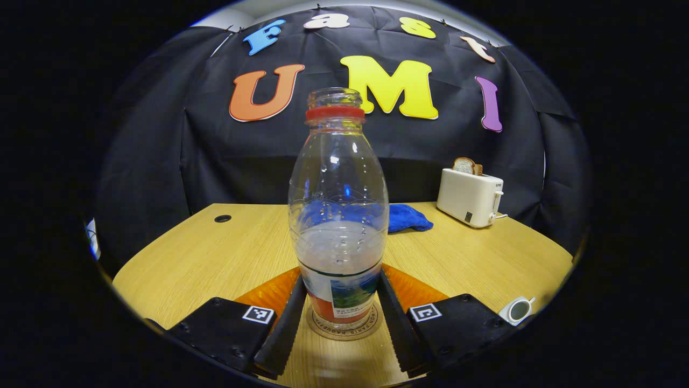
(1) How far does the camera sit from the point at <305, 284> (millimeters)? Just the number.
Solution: 110
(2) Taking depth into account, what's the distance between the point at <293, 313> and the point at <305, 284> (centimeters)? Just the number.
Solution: 3.3
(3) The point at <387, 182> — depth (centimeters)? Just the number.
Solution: 53.6
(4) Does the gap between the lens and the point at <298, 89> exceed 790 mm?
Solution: nope
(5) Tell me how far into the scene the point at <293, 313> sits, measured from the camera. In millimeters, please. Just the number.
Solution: 78
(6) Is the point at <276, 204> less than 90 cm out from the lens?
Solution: yep
